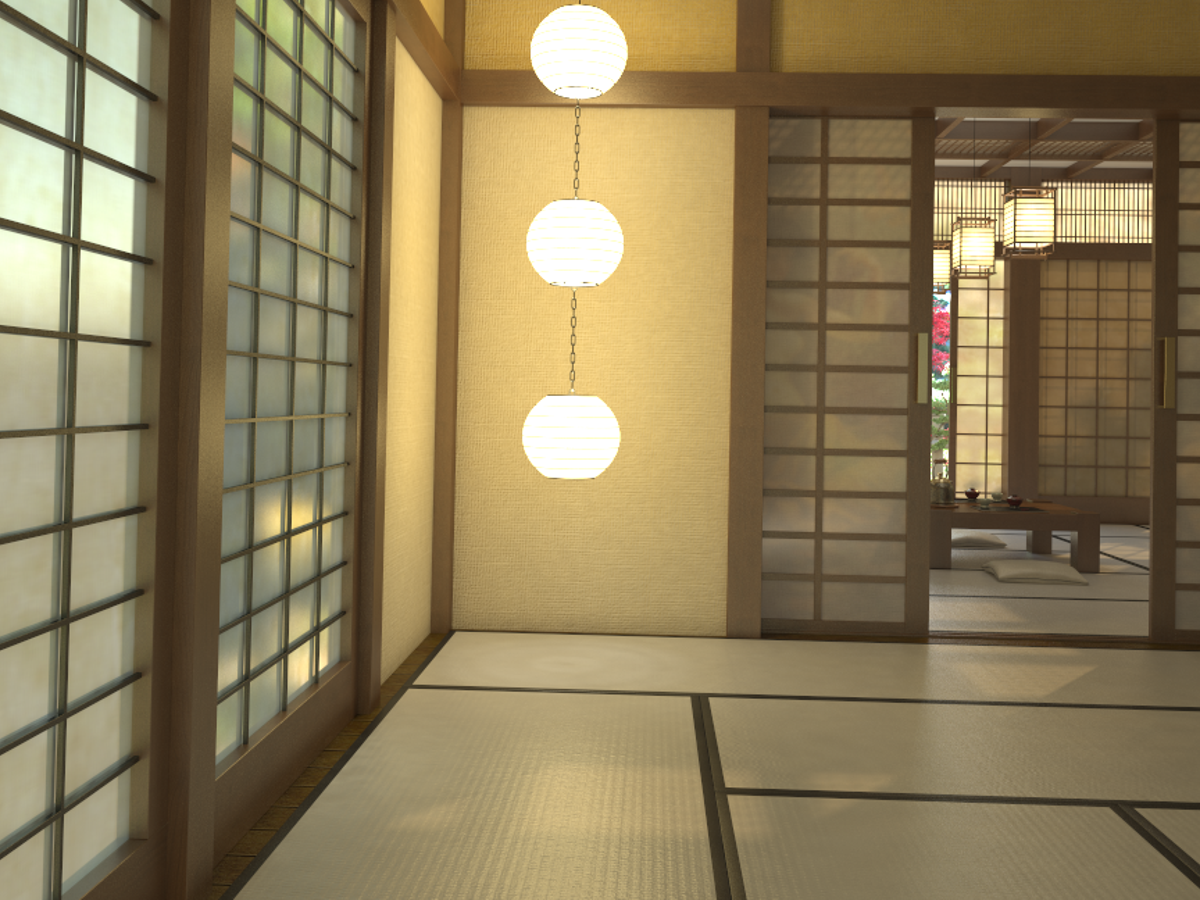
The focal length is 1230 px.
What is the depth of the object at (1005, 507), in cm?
754.9
